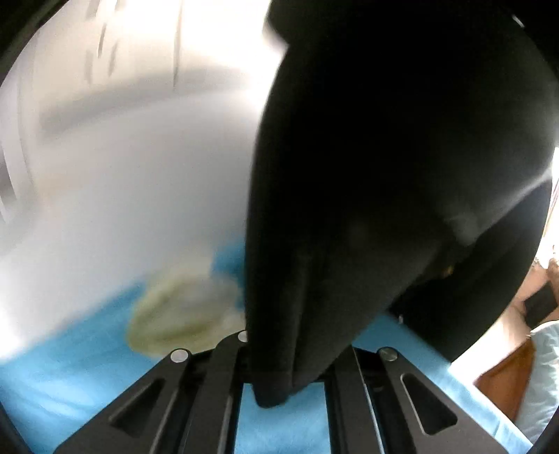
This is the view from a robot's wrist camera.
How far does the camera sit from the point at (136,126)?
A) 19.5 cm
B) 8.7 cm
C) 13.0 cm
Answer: B
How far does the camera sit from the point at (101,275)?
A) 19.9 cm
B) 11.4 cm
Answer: B
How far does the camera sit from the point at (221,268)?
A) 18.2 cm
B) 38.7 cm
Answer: A
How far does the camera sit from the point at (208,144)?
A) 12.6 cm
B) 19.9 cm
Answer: A
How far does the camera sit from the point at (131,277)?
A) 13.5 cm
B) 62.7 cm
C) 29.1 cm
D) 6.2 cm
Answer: A
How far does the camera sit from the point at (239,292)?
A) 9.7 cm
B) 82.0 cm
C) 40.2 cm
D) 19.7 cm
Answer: D
